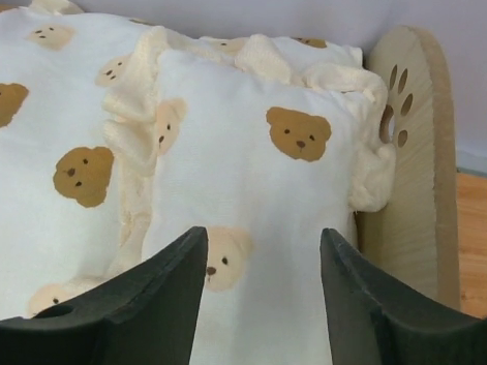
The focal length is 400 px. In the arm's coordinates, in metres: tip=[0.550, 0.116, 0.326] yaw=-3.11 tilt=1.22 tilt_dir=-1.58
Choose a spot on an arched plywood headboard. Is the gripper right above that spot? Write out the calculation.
Arched plywood headboard: pixel (408, 239)
Spot straight below the gripper: (253, 264)
Offset right in the picture ~ 0.092 m
Offset up in the picture ~ 0.019 m
Picture right, in the arm's axes = (cos(yaw), sin(yaw)) = (cos(-3.11), sin(-3.11)) = (-1.000, -0.032)
Picture up, in the arm's axes = (-sin(yaw), cos(yaw)) = (0.032, -1.000)
Move = offset right * picture right + offset up * picture up = 0.092 * (-1.000, -0.032) + 0.019 * (0.032, -1.000) = (-0.091, -0.022) m
New position = tip + move = (0.550, 0.116) + (-0.091, -0.022) = (0.459, 0.094) m
Length of the move = sqrt((-0.091)**2 + (-0.022)**2) = 0.094 m
Lined up (within 0.02 m)? 0.094 >= 0.02, so no
